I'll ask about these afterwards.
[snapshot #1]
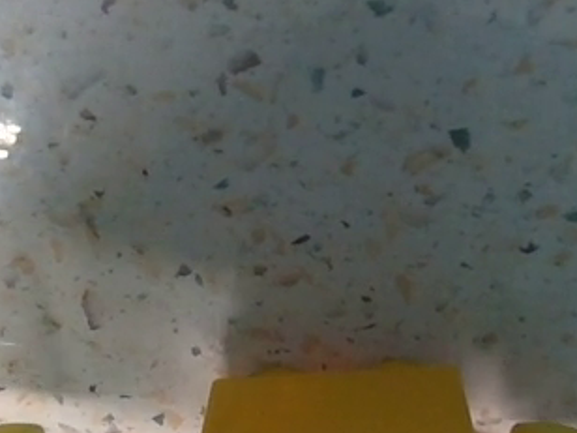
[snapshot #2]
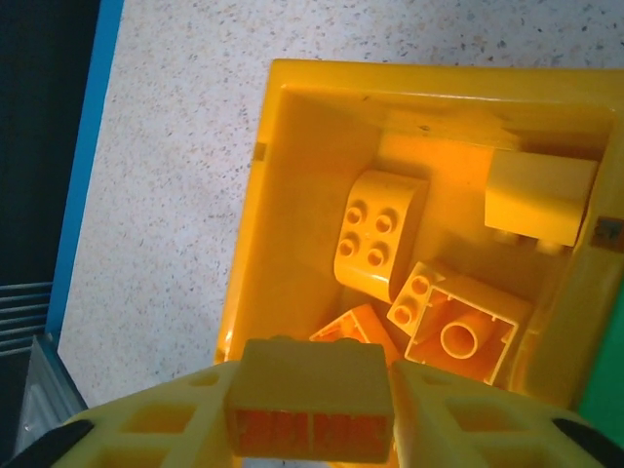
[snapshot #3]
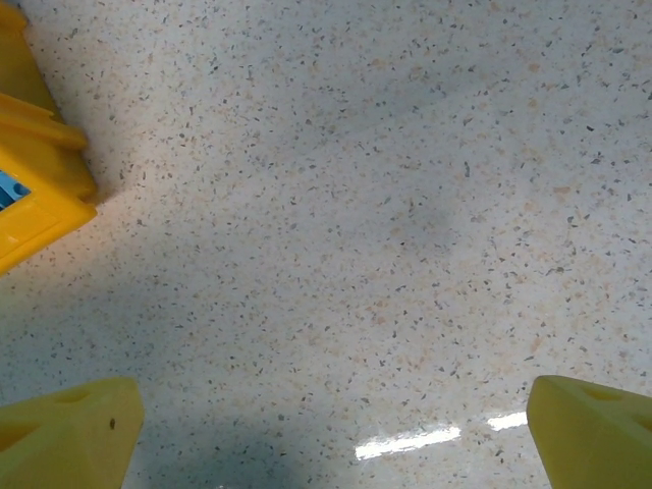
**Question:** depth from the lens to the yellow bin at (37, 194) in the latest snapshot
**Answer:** 7.9 inches

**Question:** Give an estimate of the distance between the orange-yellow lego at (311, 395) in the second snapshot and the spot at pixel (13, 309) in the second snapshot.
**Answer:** 23.7 inches

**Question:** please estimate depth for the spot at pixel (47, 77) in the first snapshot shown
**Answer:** 3.3 inches

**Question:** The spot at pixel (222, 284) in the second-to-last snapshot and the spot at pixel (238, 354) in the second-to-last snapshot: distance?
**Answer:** 5.0 inches

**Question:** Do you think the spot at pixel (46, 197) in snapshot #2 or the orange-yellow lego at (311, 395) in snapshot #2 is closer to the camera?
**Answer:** the orange-yellow lego at (311, 395) in snapshot #2

